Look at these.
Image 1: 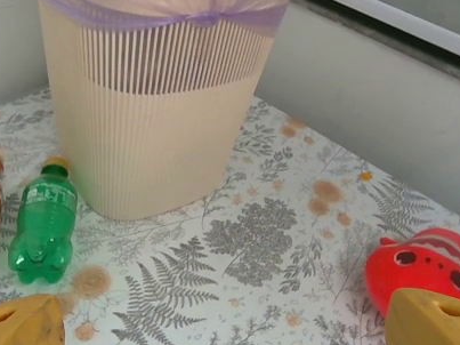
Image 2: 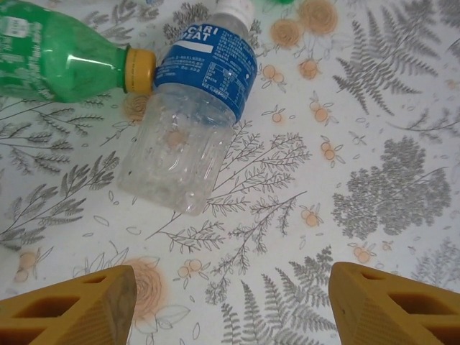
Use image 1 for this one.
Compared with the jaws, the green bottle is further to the left in the image.
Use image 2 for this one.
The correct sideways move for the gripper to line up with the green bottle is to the left.
